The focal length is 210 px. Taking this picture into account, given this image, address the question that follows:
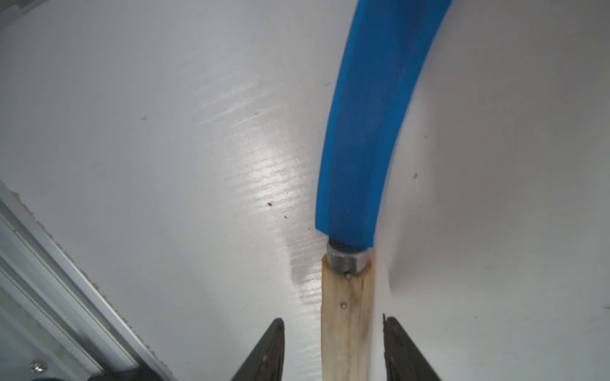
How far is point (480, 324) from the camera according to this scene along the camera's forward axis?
110mm

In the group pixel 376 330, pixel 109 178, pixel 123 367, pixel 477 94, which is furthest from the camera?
pixel 123 367

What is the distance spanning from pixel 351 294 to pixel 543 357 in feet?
0.403

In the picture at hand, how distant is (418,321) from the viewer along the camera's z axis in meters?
0.112

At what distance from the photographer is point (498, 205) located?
88mm

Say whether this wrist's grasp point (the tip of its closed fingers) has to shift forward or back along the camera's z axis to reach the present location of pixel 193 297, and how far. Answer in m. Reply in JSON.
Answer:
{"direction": "forward", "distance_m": 0.024}

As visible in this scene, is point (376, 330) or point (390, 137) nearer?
point (390, 137)

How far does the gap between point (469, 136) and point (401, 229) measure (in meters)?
0.042

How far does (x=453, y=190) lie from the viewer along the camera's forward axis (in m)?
0.087

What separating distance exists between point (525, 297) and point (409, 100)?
0.346 feet

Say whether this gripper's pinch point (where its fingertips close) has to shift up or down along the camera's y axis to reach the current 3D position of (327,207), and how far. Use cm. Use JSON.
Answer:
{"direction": "up", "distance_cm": 4.8}

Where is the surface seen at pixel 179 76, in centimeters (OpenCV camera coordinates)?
(-5.3, -4.4, 7.9)

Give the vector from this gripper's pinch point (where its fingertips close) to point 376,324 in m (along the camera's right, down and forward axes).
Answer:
(0.029, 0.011, 0.020)

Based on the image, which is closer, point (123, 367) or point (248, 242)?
point (248, 242)

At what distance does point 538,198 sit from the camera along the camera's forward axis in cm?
8.5

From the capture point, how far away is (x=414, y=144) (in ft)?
0.267

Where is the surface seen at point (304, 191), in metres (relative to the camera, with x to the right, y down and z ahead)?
(-0.007, -0.004, 0.092)

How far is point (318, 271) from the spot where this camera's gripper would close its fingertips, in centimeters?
2.1

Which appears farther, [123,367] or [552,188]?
[123,367]

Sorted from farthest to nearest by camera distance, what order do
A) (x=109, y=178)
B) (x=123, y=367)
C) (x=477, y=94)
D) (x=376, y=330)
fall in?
(x=123, y=367), (x=376, y=330), (x=109, y=178), (x=477, y=94)

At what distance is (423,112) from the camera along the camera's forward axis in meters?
0.077

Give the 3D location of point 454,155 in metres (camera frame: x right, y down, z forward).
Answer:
(0.050, -0.017, 0.082)

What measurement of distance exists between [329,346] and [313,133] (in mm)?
84

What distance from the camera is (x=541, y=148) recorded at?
3.10 inches

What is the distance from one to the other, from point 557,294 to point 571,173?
57 mm

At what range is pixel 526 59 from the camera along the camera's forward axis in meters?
0.070
